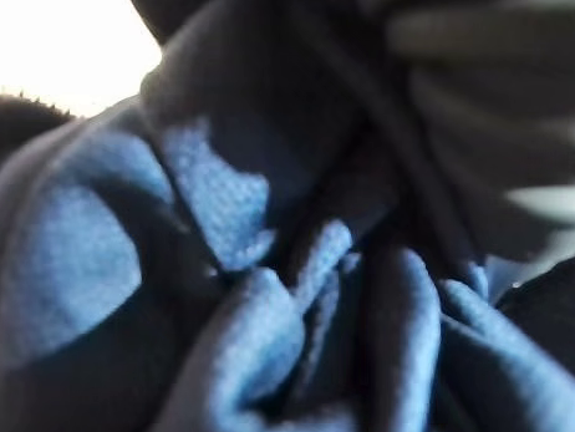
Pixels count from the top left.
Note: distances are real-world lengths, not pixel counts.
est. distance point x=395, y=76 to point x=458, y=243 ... 0.030 metres.
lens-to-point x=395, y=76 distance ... 0.065 metres.
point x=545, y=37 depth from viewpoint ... 0.048 metres.
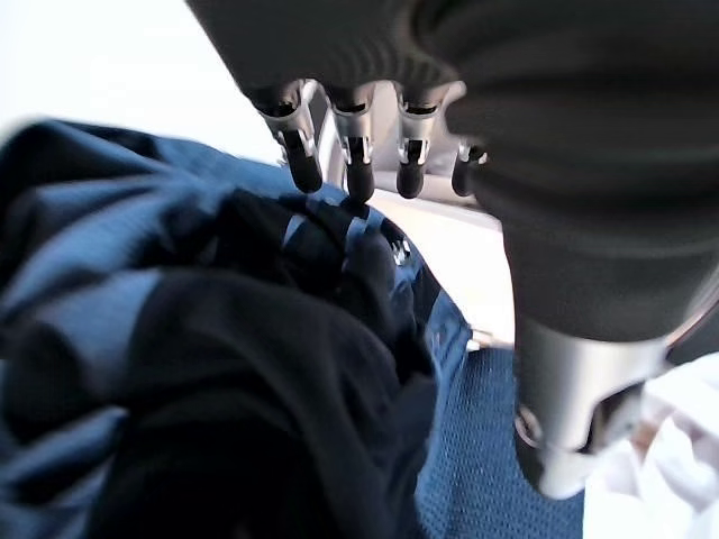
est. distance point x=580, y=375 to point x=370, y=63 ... 0.078 metres.
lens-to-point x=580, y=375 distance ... 0.075 metres.
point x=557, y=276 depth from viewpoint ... 0.065 metres.
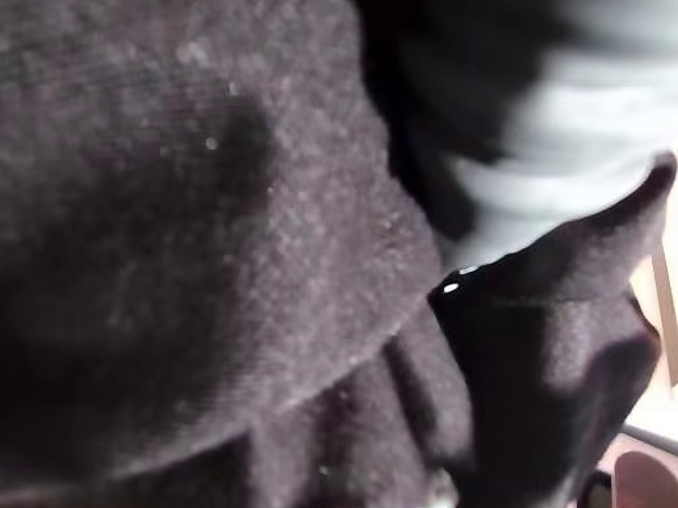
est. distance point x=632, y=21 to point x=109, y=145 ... 0.064 metres.
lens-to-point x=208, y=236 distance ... 0.054 metres.
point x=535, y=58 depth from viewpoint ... 0.054 metres.
